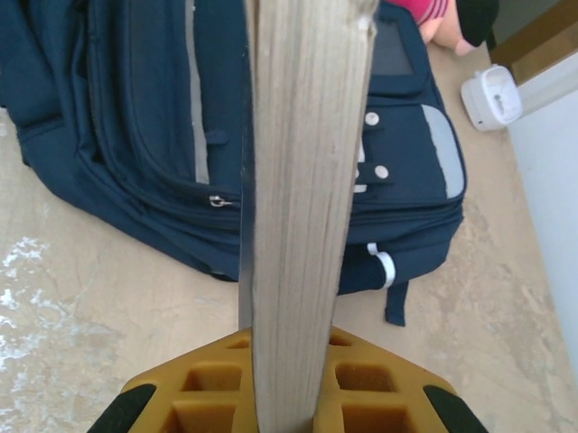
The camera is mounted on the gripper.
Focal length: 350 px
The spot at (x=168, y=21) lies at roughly 0.29m from the camera.
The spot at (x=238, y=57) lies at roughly 0.32m from the camera.
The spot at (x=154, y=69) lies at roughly 0.27m from the camera.
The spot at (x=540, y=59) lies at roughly 0.62m from the camera.
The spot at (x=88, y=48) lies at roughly 0.25m from the camera.
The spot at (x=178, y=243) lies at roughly 0.26m from the camera.
